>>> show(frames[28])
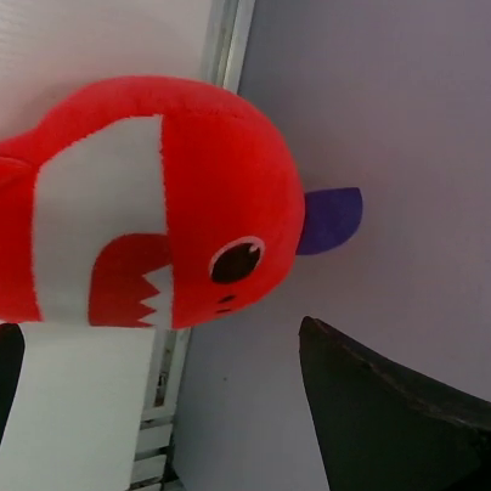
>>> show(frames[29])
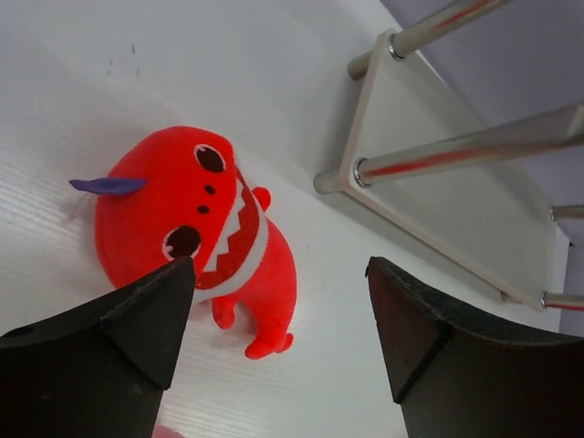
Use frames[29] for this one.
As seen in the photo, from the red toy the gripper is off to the right.
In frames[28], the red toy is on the left.
